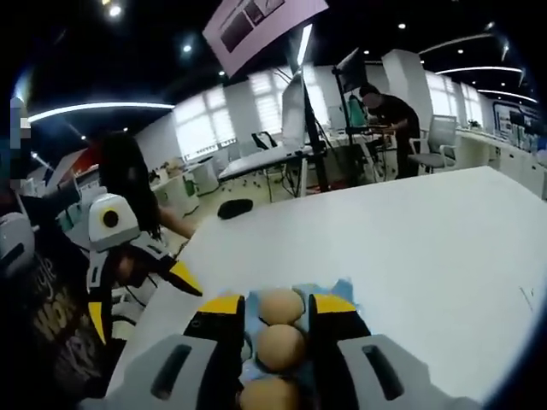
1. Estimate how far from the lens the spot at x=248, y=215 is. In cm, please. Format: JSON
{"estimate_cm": 45}
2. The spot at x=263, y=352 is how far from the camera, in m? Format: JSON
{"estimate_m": 0.10}
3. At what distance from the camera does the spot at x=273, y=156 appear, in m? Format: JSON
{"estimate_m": 0.53}
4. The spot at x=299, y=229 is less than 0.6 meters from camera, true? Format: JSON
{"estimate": true}
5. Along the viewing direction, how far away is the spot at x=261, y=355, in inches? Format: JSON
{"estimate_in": 4}
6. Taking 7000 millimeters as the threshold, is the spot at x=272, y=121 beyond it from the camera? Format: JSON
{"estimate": false}
